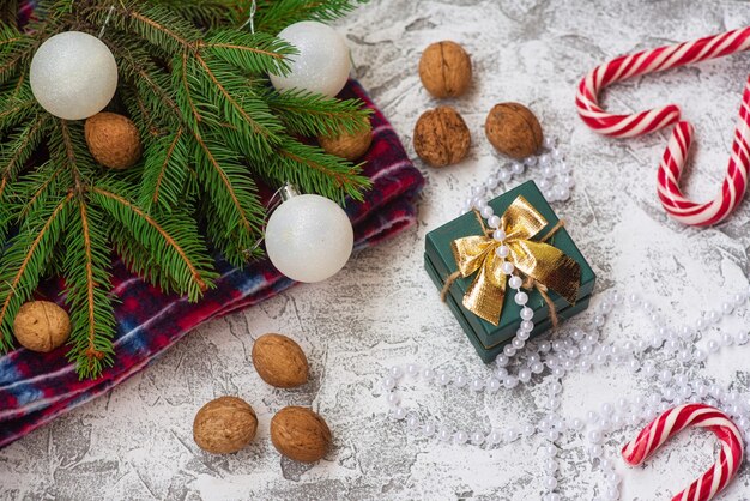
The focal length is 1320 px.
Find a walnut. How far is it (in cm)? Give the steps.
Position in the image: (224, 426)
Opposite edges: (193, 438), (254, 414)
Apparent size = √((254 - 193)² + (438 - 414)²) = 66 px
Actual size ≈ 3.9 cm
Depth = focal length × actual size / apparent size = 1320 × 3.9 / 66 = 78.0 cm
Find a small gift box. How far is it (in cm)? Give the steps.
Position in the image: (489, 282)
Opposite edges: (434, 279), (585, 260)
Apparent size = √((585 - 434)² + (279 - 260)²) = 152 px
Actual size ≈ 9.1 cm
Depth = focal length × actual size / apparent size = 1320 × 9.1 / 152 = 79.0 cm
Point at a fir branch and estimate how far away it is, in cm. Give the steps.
Position in the image: (88, 290)
Opposite edges: (83, 197), (92, 376)
Apparent size = √((92 - 83)² + (376 - 197)²) = 179 px
Actual size ≈ 10.5 cm
Depth = focal length × actual size / apparent size = 1320 × 10.5 / 179 = 77.4 cm
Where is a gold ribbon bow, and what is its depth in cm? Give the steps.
Position in the image: (520, 255)
Opposite edges: (448, 277), (575, 261)
Apparent size = √((575 - 448)² + (277 - 261)²) = 128 px
Actual size ≈ 7.6 cm
Depth = focal length × actual size / apparent size = 1320 × 7.6 / 128 = 78.4 cm
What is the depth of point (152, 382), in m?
0.810
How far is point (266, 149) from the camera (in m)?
0.778
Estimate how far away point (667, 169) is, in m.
0.837
